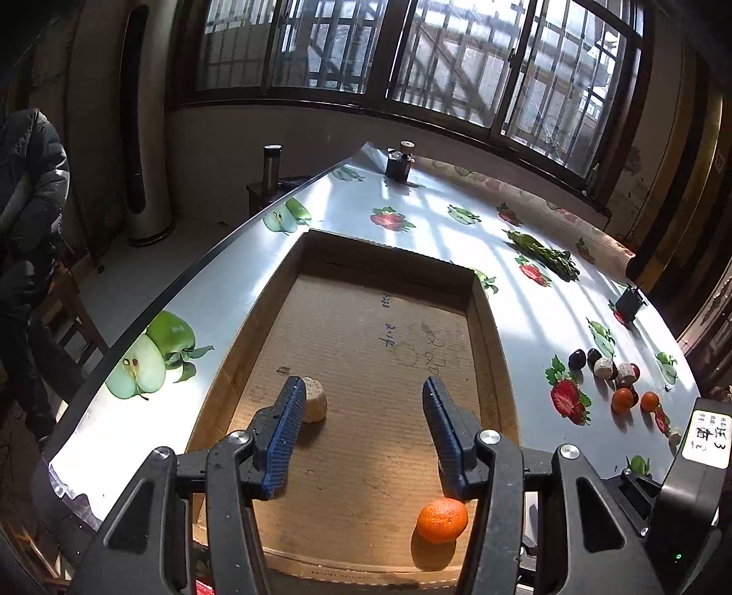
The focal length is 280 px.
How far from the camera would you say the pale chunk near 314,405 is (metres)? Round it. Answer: It's about 0.18 m away.
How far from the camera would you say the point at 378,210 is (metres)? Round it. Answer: It's about 0.47 m away.
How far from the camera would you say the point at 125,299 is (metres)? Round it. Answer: It's about 1.09 m away.
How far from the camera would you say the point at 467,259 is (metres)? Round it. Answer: It's about 0.40 m away.
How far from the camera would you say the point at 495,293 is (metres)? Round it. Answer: It's about 0.35 m away.
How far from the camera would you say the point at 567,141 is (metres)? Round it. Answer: It's about 0.98 m away.
